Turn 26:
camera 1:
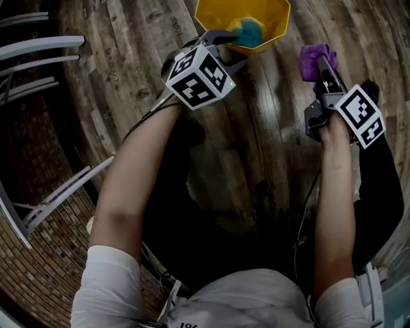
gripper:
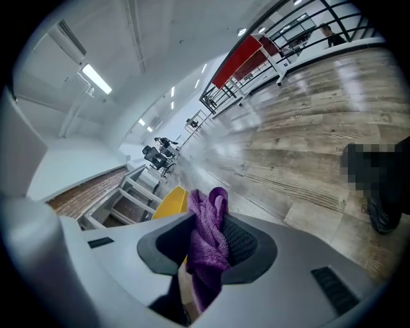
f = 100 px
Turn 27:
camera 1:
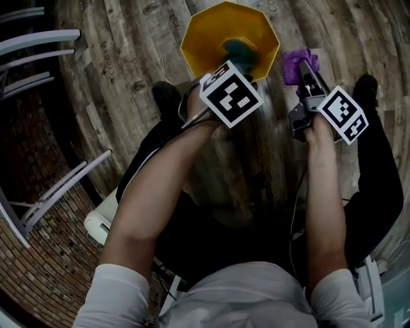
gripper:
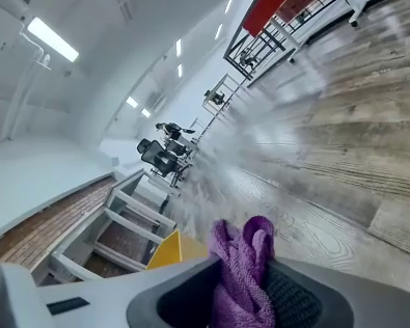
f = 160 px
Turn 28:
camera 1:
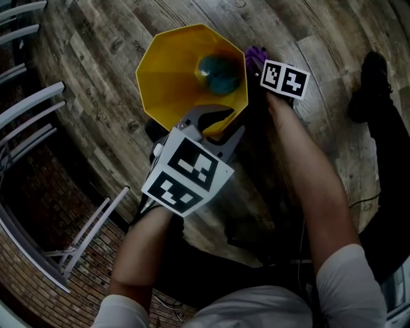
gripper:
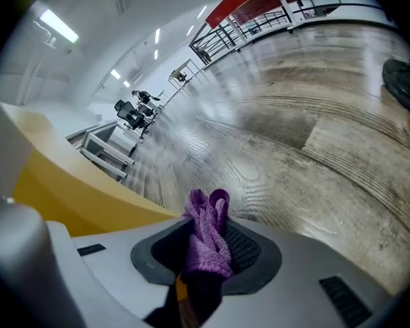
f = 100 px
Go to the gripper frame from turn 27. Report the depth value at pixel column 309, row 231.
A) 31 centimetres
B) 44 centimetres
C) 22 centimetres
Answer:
A
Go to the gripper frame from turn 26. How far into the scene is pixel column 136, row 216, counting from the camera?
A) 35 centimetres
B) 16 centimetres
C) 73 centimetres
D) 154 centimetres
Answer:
D
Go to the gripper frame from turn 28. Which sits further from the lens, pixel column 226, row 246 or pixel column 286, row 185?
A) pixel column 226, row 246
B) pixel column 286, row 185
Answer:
B
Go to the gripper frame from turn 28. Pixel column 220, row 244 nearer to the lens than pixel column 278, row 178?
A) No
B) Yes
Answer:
B
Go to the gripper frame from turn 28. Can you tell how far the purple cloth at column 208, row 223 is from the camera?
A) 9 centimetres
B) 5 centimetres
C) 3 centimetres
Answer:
A
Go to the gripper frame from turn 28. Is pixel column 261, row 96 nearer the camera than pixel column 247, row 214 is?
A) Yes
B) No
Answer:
B
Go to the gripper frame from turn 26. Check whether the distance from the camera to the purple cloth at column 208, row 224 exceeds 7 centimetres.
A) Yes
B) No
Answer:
A
